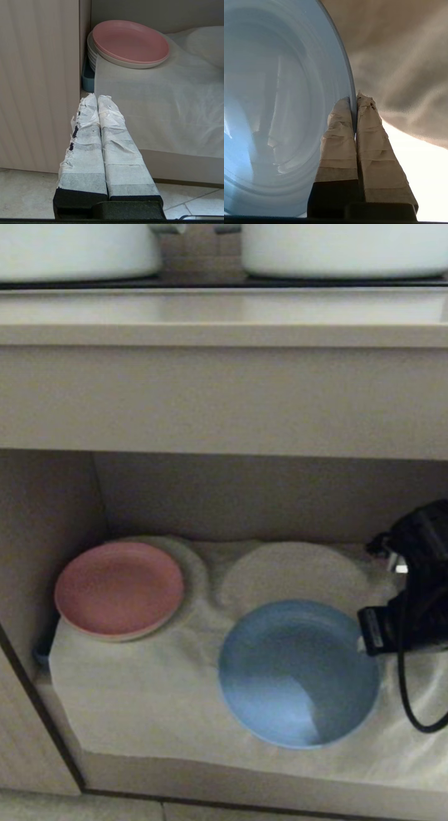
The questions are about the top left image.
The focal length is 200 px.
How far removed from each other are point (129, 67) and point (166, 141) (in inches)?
9.26

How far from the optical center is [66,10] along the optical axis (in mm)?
333

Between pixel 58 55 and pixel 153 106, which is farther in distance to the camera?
pixel 153 106

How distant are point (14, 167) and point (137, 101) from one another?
51.3 centimetres

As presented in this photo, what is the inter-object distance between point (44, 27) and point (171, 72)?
0.993 feet

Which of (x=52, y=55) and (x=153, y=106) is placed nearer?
(x=52, y=55)

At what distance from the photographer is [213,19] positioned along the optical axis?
72.4 centimetres

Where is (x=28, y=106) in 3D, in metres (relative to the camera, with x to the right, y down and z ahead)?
(-0.209, -0.014, 0.485)

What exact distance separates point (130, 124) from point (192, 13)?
1.461ft

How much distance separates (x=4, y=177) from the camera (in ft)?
2.404

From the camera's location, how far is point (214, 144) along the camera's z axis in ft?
1.918

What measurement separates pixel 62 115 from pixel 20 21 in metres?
0.244

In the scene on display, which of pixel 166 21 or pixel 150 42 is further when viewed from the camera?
pixel 166 21

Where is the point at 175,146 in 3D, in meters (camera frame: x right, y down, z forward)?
(0.172, 0.097, 0.595)

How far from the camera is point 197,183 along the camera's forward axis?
80.0cm

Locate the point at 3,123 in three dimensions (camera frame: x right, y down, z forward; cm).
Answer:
(-30.1, 3.3, 53.0)

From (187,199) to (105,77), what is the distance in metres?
0.572

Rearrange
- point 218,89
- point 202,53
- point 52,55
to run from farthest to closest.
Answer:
point 202,53, point 218,89, point 52,55

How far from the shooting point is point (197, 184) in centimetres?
80.4

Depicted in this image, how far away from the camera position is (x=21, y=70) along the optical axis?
410mm

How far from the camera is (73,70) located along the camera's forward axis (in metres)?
0.417

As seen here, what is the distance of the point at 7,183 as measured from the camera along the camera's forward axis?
71.9 cm

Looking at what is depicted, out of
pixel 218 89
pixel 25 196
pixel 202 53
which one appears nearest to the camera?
pixel 218 89
